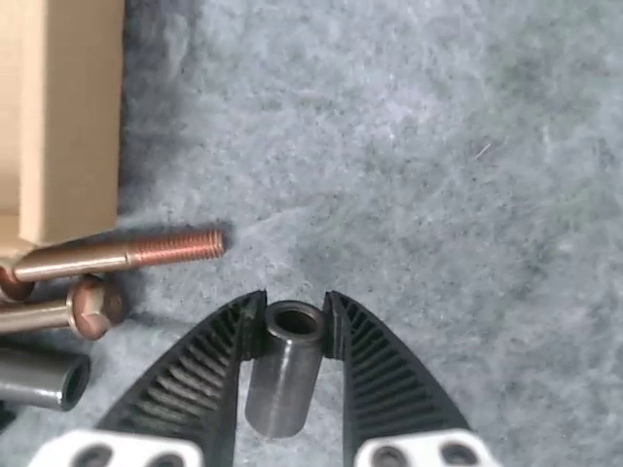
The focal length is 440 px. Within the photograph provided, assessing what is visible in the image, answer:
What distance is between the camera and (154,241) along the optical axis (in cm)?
14.1

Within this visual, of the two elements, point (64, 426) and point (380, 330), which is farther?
point (64, 426)

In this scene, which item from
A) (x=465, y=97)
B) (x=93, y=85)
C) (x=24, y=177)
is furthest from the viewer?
(x=465, y=97)

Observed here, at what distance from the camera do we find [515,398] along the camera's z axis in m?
0.15

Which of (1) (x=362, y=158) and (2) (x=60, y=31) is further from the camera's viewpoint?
(1) (x=362, y=158)

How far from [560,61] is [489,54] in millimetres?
22

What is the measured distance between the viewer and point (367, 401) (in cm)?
8.8

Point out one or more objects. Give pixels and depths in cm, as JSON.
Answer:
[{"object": "box", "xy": [68, 117], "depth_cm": 10.6}, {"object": "loose sleeves", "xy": [39, 377], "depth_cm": 13.6}, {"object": "held sleeve", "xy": [284, 375], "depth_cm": 11.6}, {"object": "loose bolts", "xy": [122, 255], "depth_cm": 13.9}]

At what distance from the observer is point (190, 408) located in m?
0.08

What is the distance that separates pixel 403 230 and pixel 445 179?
21 millimetres

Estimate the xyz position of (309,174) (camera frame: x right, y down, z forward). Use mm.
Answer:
(-4, -20, 144)

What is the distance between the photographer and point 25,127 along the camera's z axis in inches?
3.72

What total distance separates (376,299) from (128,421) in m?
0.09

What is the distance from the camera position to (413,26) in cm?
13.9

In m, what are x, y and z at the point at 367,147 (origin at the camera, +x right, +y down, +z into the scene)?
(0.015, -0.028, 0.143)

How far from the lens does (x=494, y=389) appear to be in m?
0.15

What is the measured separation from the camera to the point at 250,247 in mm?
147

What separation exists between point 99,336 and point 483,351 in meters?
0.12
